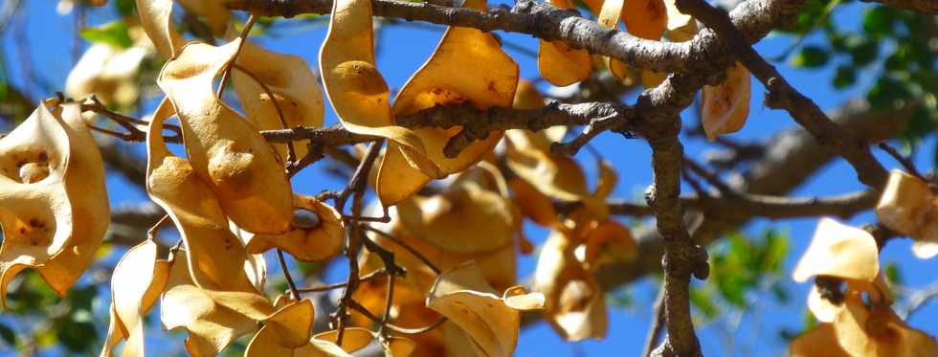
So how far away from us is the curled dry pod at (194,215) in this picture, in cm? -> About 64.7 cm.
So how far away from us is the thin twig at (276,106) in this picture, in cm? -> About 72.8 cm.
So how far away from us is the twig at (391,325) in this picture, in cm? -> About 79.9 cm.
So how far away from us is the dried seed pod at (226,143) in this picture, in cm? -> About 64.0 cm.
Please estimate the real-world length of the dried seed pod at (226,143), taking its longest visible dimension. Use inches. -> 2.8 in.
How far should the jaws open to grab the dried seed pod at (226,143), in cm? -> 2.5 cm, roughly.
